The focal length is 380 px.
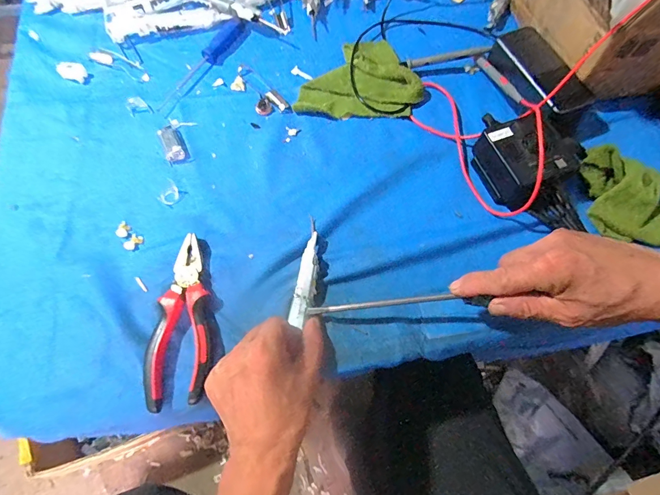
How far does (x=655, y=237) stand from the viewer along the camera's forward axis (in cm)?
40.1

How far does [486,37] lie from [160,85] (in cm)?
43.2

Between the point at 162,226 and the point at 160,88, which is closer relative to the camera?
the point at 162,226

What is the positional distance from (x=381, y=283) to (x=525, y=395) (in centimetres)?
73.3

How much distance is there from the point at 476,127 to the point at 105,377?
0.47m

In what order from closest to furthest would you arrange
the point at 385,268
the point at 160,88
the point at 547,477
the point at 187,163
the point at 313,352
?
the point at 313,352 < the point at 385,268 < the point at 187,163 < the point at 160,88 < the point at 547,477

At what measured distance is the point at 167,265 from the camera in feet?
1.29

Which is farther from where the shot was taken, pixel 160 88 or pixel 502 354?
pixel 502 354

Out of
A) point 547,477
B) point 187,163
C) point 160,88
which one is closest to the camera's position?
point 187,163

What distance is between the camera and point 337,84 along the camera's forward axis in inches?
18.75

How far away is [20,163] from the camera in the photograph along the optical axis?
17.00 inches

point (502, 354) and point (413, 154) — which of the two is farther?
point (502, 354)

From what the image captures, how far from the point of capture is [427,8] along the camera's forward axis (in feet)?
1.80

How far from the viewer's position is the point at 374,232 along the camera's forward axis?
40.1cm

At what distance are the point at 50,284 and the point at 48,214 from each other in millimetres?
84

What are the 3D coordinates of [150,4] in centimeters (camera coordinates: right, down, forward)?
(-25.0, -33.7, 52.8)

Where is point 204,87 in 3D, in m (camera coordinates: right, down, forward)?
(-0.161, -0.204, 0.484)

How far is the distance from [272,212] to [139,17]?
0.34 m

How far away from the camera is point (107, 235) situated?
0.40 metres

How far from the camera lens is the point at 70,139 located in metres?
0.45

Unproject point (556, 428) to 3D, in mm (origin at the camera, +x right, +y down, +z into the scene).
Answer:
(522, 417, 877)

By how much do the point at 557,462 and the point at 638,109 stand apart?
0.78m

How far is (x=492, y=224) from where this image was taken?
1.315 feet
